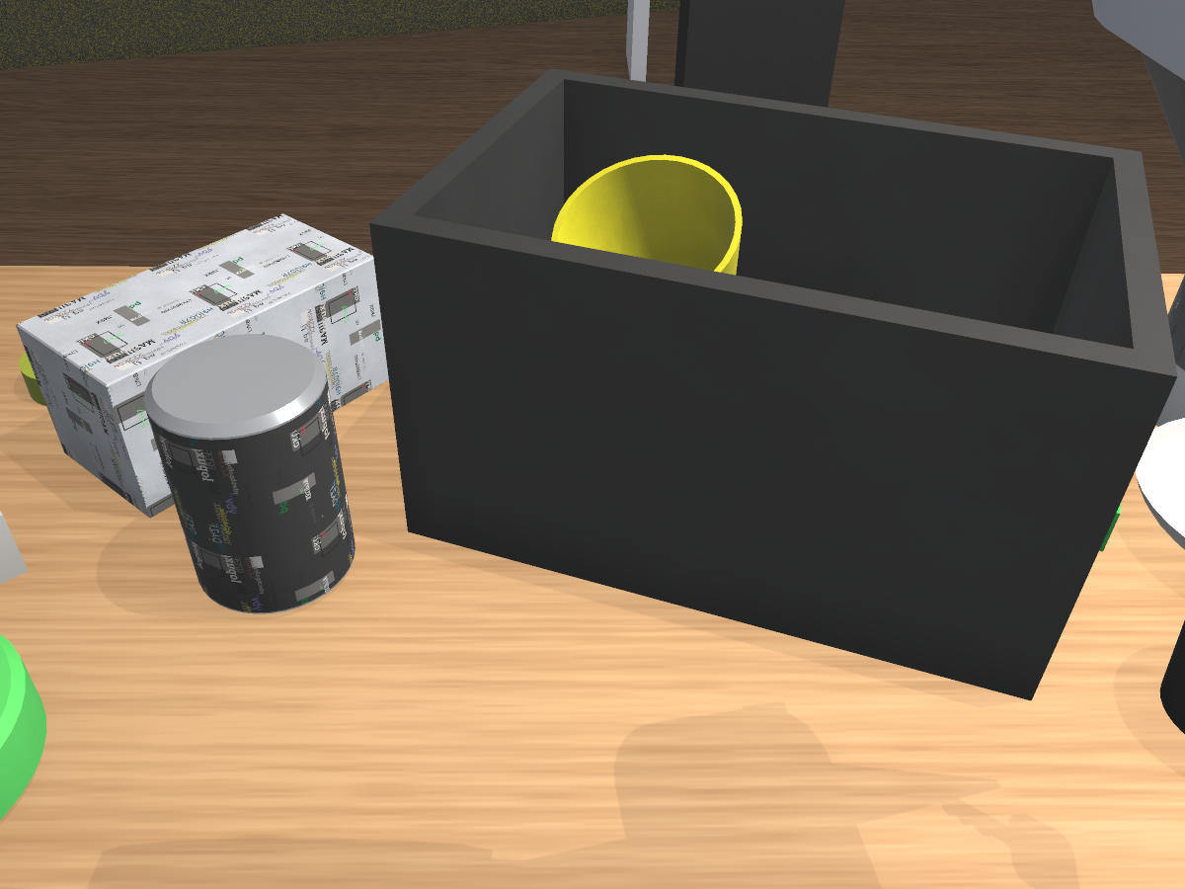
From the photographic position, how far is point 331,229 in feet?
6.865

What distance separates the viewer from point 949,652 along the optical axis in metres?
0.446

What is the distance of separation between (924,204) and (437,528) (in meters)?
0.295

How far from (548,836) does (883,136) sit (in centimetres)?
36.2

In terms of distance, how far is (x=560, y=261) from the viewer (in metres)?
0.396

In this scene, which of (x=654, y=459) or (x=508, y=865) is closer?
(x=508, y=865)

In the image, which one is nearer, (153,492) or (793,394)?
(793,394)

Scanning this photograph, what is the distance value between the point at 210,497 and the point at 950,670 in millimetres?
325

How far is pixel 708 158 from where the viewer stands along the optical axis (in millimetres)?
551

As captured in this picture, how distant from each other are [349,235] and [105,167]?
26.41 inches

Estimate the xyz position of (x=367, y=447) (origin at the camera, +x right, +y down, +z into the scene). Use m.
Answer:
(-0.125, 0.002, 0.574)

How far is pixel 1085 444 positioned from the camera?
36.7cm

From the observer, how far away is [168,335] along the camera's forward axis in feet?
1.665

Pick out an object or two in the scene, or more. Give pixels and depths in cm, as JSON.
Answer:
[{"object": "can", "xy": [254, 470], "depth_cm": 42.2}]

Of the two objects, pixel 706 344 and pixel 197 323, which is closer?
pixel 706 344

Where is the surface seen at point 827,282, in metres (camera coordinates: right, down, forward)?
(0.129, -0.089, 0.569)

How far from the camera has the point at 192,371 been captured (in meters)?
0.436

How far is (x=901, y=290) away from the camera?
1.830ft
